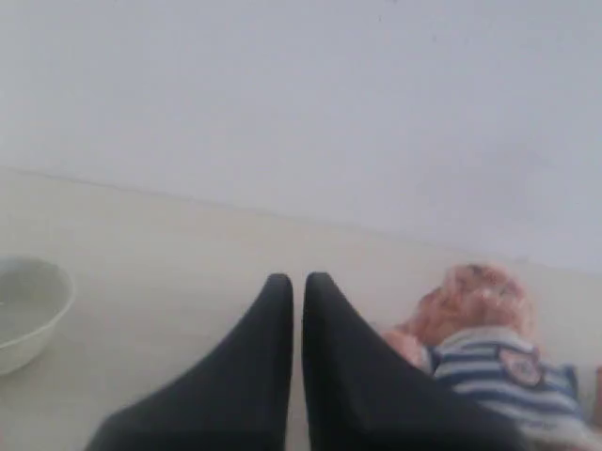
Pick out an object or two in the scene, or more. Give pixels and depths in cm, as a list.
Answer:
- teddy bear (489, 349): 35.2 cm
- small white bowl (28, 311): 41.2 cm

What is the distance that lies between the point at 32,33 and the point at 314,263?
0.494 meters

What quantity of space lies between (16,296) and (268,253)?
292 millimetres

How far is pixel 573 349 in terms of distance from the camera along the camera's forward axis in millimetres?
541

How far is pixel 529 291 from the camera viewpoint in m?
0.653

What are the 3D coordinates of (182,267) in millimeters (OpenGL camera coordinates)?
(-137, -74, -547)

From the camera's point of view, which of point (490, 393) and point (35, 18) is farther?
point (35, 18)

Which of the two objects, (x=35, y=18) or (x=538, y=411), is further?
(x=35, y=18)

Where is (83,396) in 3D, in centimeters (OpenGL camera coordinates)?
(-16.3, -14.5, -35.4)

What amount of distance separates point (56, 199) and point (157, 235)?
0.536 feet

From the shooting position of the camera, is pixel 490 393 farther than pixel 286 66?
No

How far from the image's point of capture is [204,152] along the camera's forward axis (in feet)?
2.265

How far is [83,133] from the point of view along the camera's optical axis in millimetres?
687

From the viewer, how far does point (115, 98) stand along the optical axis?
2.175ft

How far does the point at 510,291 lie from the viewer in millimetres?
409

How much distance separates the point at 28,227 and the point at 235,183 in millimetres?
277

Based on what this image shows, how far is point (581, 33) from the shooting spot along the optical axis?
0.591 m

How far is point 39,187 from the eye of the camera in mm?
673
